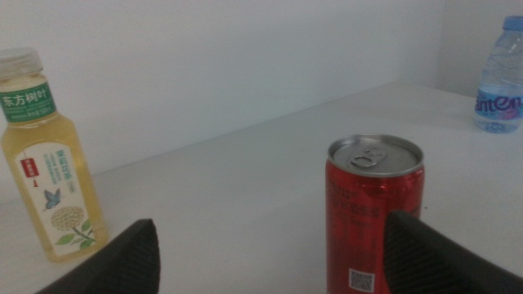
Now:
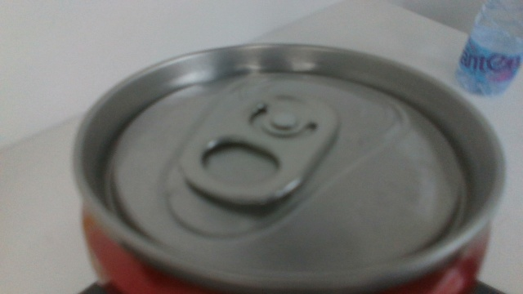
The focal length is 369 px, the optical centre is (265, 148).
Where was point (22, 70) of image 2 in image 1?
[157, 108]
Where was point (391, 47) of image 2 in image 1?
[422, 111]
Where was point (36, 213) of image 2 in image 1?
[155, 195]
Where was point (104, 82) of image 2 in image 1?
[204, 125]
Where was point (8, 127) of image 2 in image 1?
[140, 148]
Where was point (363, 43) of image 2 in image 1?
[398, 110]
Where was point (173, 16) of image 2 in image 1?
[255, 84]
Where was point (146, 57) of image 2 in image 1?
[234, 111]
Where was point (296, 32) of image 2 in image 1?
[344, 105]
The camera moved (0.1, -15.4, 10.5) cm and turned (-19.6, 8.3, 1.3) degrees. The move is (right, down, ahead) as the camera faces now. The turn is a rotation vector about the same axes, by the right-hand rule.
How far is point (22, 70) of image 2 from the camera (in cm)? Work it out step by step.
Match in image 1: (157, 108)
Lens distortion: small
Corrected for the turn = (157, 108) rotated by (19.6, -8.3, -1.3) degrees = (77, -34)
Parallax in y = -34 - 70 = -104 px
Pixels from centre = -34 - 148 = -182 px
Depth = (focal length · move down - pixels from centre · move ahead) / parallax = (369 · (-15.4) - (-182) · 10.5) / (-104) = (-5682.6 - (-1911)) / (-104) = -3771.6 / (-104) = 36.3 cm
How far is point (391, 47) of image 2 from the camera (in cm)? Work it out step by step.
Match in image 1: (422, 111)
Lens distortion: small
Corrected for the turn = (422, 111) rotated by (19.6, -8.3, -1.3) degrees = (371, -24)
Parallax in y = -24 - 47 = -71 px
Pixels from centre = -24 - 148 = -172 px
Depth = (focal length · move down - pixels from centre · move ahead) / parallax = (369 · (-15.4) - (-172) · 10.5) / (-71) = (-5682.6 - (-1806)) / (-71) = -3876.6 / (-71) = 54.6 cm
